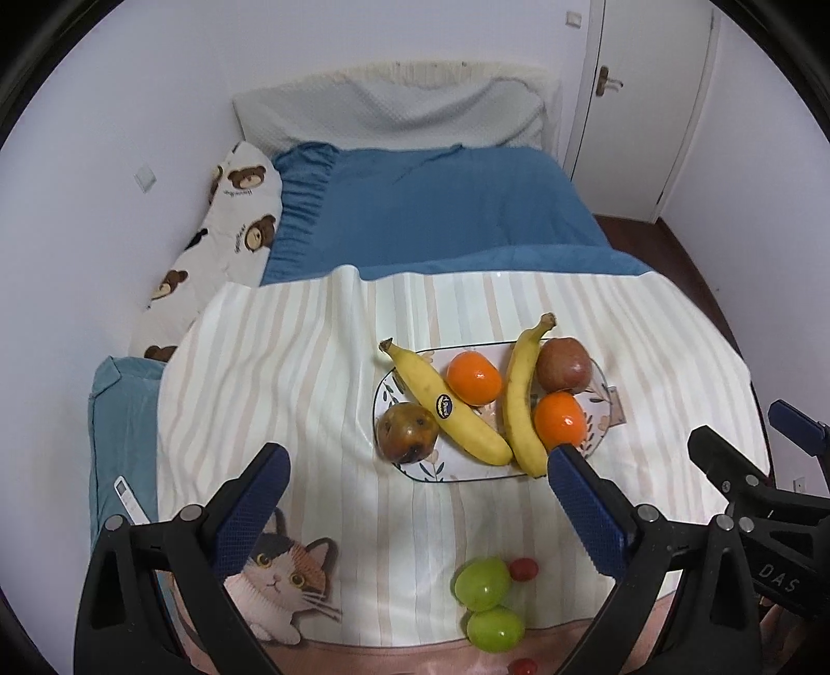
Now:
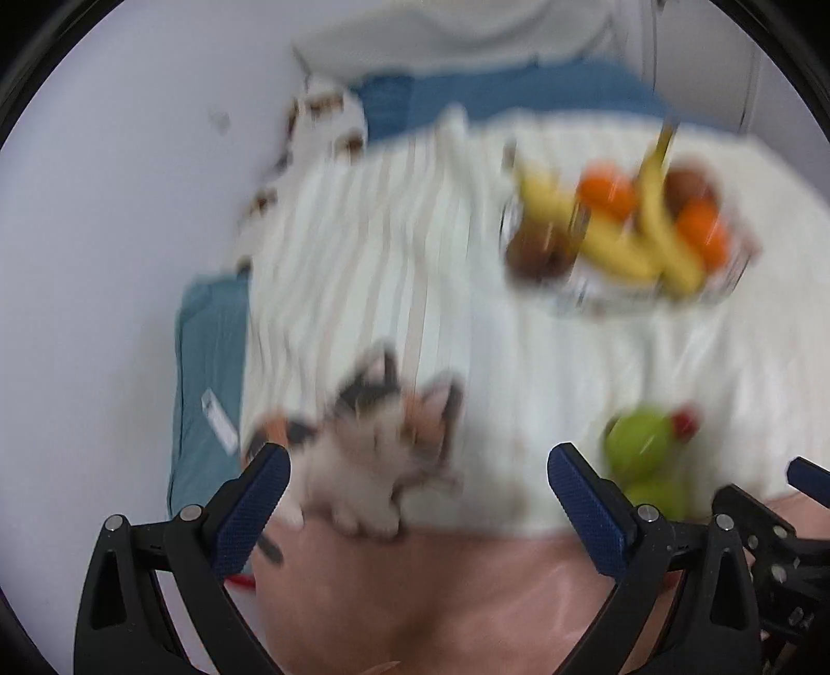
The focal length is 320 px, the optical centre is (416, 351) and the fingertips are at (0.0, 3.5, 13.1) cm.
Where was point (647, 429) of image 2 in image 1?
[490, 576]
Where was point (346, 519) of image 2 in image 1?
[260, 632]
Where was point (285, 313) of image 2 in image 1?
[192, 457]
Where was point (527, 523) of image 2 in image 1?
[392, 643]
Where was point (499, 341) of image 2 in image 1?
[365, 515]
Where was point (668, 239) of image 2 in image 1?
[524, 426]
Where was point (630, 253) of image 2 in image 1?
[486, 438]
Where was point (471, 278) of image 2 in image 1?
[344, 460]
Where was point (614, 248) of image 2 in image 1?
[472, 434]
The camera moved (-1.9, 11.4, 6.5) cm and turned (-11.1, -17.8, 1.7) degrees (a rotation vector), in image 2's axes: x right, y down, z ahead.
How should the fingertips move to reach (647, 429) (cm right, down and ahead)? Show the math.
In image 1: (490, 576)
Lens distortion: too large to triangulate
Depth by eye ≈ 19.2 cm
Right of the camera ≈ 17.7 cm
Down from the camera ≈ 5.9 cm
Offset = (right, down, depth) - fingertips = (17.7, 5.9, 19.2) - (0.0, 3.5, 13.1) = (17.7, 2.4, 6.1) cm
If I closed now, would that point be between the fingertips? no
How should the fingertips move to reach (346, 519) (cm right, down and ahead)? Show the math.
In image 1: (260, 632)
Lens distortion: too large to triangulate
Depth by eye ≈ 23.9 cm
Right of the camera ≈ -6.0 cm
Down from the camera ≈ 14.2 cm
Offset = (right, down, depth) - fingertips = (-6.0, 14.2, 23.9) - (0.0, 3.5, 13.1) = (-6.0, 10.7, 10.8) cm
If I closed now, would that point be between the fingertips? no
